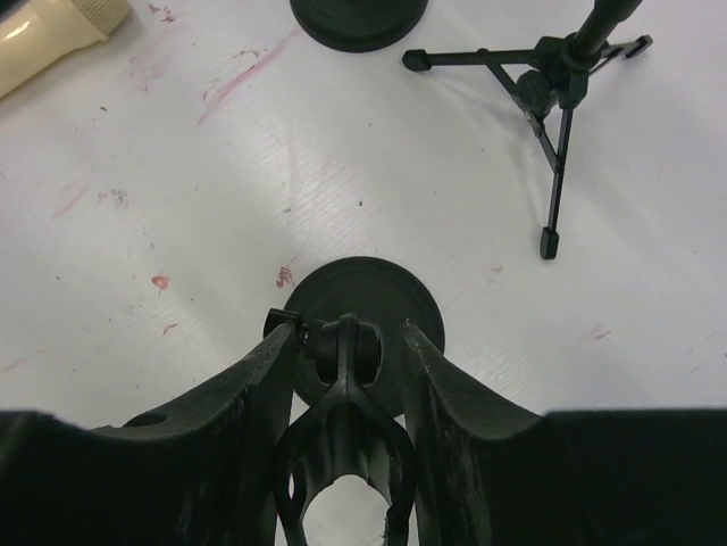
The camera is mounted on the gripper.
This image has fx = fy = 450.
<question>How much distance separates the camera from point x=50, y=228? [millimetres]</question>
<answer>337 mm</answer>
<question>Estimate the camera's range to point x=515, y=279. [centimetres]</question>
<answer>32.2 cm</answer>
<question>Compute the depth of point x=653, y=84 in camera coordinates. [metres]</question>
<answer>0.334 m</answer>
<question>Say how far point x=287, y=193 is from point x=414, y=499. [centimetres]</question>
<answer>26.8 cm</answer>
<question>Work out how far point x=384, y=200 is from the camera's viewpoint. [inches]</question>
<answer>13.0 in</answer>
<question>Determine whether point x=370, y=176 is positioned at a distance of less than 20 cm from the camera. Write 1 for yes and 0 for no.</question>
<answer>0</answer>
